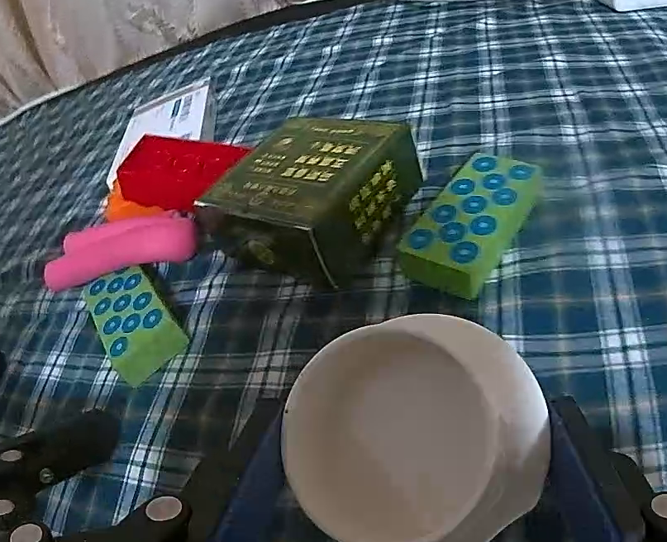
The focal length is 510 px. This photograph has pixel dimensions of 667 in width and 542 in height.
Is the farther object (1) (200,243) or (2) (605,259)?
(1) (200,243)

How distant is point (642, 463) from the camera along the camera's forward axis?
10.7 centimetres

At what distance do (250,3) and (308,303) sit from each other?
1.356 ft

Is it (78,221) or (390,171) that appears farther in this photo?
(78,221)

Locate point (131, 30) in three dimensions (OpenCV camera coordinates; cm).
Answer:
(-24.5, -27.4, 51.4)

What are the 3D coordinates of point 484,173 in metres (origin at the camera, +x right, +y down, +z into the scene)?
(0.056, -0.037, 0.184)

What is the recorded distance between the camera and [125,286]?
0.675ft

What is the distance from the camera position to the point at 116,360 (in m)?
0.177

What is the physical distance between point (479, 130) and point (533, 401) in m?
0.165

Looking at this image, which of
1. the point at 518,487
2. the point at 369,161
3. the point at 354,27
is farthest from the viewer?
the point at 354,27

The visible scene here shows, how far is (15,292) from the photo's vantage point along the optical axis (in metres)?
0.265

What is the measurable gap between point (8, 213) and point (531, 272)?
40.1 cm

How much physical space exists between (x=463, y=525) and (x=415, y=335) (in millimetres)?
40

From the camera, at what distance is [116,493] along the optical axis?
0.154 metres

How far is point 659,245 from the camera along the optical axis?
0.151 metres

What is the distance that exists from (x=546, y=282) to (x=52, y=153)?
0.442 m

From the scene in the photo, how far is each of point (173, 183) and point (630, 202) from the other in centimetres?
19.3

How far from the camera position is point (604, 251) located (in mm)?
157

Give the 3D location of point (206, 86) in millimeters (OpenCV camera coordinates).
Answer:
(-91, -125, 328)

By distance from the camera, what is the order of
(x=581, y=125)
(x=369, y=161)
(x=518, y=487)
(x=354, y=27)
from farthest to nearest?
(x=354, y=27) > (x=581, y=125) > (x=369, y=161) > (x=518, y=487)

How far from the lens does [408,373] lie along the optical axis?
10.6cm

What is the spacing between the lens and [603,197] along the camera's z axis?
173 millimetres

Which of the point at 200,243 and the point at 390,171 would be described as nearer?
the point at 390,171
